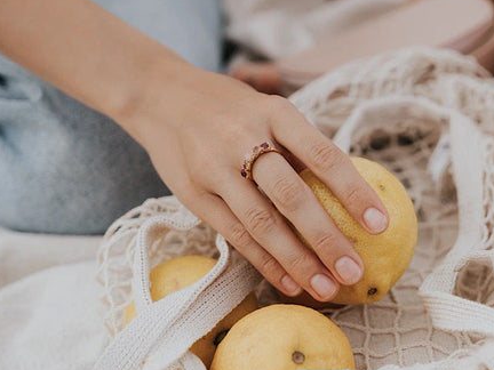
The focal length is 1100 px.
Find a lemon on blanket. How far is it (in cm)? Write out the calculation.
Location: (368, 246)
Edge pixels: (360, 158), (383, 296)
Span in pixels = √((383 - 360)² + (296 - 158)²) = 140 px
Real span ≈ 7.2 cm
Depth = focal length · real span / span in pixels = 1100 · 7.2 / 140 = 56.6 cm
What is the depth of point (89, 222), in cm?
68.7
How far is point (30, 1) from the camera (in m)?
0.626
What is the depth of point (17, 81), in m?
0.701
